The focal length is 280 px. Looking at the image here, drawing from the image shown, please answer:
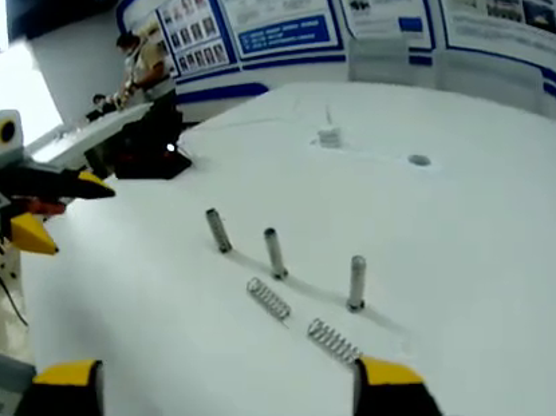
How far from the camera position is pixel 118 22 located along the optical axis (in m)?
3.376

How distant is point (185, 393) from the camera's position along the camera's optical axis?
18.4 cm

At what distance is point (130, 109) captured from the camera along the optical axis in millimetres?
2048

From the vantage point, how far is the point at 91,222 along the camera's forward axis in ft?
1.549

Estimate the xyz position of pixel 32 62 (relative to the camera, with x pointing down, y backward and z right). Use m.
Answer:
(-2.302, -2.502, -3.393)

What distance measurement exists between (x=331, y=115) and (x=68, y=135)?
2.783 metres

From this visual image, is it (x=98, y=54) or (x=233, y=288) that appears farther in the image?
(x=98, y=54)

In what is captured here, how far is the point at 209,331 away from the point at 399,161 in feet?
1.257

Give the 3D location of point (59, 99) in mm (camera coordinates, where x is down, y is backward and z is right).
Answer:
(-1735, -3020, -3127)

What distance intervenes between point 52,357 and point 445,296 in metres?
0.428

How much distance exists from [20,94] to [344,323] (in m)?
4.645

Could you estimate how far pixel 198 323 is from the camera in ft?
0.807

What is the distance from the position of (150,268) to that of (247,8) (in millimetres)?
2725

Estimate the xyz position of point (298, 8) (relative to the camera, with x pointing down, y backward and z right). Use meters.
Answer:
(-1.676, -1.934, 0.246)

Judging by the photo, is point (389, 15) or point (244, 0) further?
point (244, 0)

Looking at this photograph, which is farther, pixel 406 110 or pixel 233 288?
pixel 406 110

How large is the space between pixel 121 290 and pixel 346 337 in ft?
0.879

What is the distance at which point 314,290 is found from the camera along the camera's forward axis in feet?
0.849

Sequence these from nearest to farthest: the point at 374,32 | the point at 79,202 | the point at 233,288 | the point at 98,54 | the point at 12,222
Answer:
1. the point at 12,222
2. the point at 233,288
3. the point at 79,202
4. the point at 374,32
5. the point at 98,54

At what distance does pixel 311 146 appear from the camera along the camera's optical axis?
0.537 m

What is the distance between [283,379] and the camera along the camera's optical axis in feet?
0.619

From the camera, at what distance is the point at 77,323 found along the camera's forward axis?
0.851 ft

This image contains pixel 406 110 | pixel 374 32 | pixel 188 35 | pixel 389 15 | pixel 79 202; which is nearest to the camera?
pixel 79 202
